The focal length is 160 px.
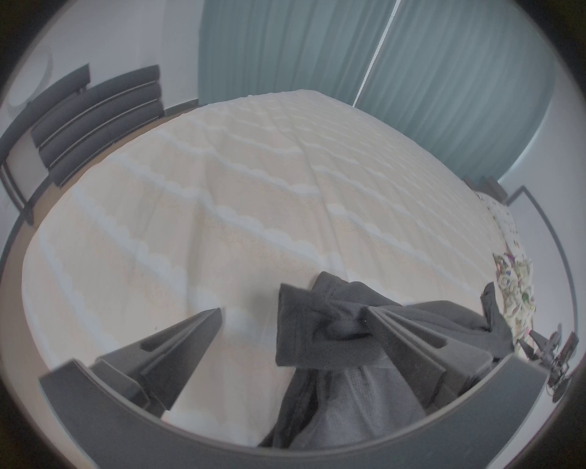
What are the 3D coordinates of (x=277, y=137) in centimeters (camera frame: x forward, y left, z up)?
(25.9, 2.7, 17.7)

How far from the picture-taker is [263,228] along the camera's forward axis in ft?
0.48

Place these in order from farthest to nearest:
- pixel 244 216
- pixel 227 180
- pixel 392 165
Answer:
pixel 392 165 > pixel 227 180 > pixel 244 216

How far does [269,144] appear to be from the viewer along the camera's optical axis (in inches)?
9.45

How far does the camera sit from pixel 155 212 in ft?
0.41

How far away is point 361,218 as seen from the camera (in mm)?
190

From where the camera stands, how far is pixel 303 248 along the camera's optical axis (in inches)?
5.67

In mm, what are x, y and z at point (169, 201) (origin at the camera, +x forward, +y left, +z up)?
(137, 126, 35)

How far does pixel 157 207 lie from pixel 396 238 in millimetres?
284

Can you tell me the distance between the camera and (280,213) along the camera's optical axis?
0.16m

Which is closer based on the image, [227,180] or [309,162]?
[227,180]

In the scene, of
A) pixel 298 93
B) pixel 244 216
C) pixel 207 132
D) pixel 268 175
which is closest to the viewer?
pixel 244 216

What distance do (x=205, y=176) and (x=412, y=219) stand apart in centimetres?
31.0

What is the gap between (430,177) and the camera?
0.42 m

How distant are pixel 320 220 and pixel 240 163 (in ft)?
0.43

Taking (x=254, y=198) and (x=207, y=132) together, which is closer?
(x=254, y=198)

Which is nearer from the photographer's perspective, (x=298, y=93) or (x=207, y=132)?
(x=207, y=132)

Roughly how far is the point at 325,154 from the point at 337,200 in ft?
0.40

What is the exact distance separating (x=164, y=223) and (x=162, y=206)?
23 mm

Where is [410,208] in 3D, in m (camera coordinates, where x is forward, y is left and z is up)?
(0.246, -0.215, 0.049)

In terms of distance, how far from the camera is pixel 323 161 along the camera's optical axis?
24.6cm

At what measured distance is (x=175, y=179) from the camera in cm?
15.4

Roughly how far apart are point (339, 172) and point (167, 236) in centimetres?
24.3
